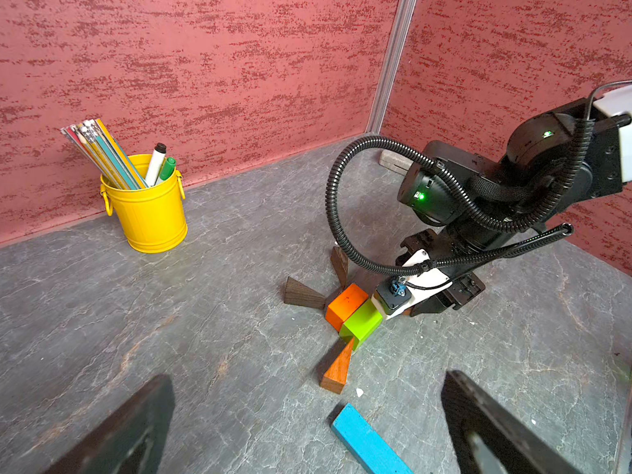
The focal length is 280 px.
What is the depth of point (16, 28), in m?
0.331
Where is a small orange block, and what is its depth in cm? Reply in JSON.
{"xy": [342, 307], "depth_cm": 38.3}
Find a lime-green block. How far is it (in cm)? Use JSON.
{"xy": [364, 321], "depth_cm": 37.3}
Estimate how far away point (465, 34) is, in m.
0.665
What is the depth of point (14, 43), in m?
0.336
